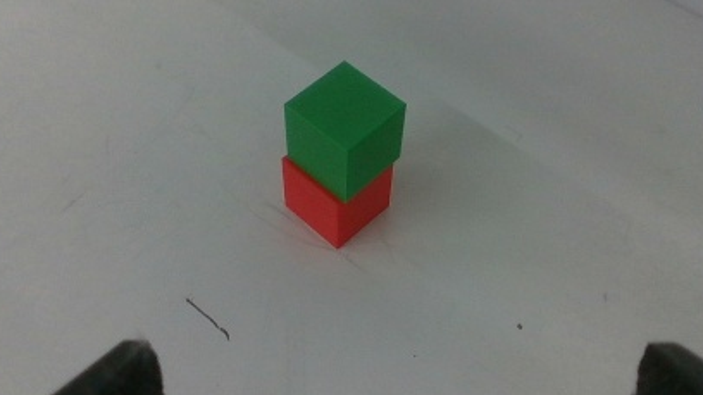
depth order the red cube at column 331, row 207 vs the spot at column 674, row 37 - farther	the spot at column 674, row 37
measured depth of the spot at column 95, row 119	56.0 centimeters
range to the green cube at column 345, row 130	42.8 centimeters
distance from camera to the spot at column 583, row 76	59.1 centimeters
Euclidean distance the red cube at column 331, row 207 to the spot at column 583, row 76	24.2 centimeters
